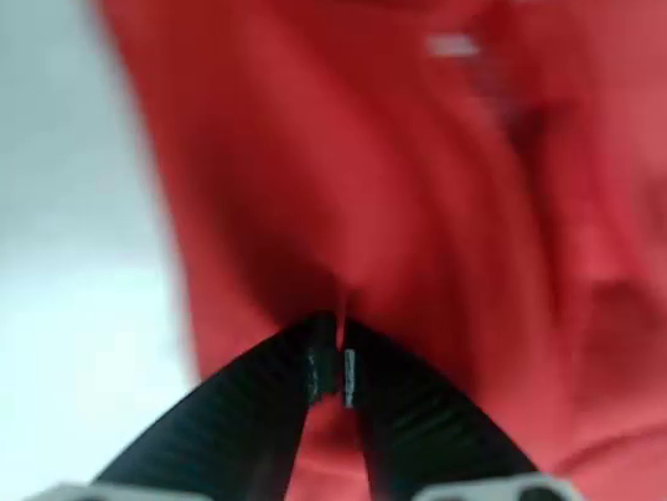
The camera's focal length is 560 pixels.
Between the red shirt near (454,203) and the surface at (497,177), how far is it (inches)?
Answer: 0.4 inches
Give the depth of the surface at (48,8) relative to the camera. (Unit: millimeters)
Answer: 114 millimeters
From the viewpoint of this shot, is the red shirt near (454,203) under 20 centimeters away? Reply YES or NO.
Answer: YES
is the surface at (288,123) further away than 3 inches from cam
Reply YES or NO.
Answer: YES
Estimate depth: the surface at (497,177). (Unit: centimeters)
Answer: 11.5 centimeters
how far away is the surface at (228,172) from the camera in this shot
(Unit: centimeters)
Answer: 12.2 centimeters
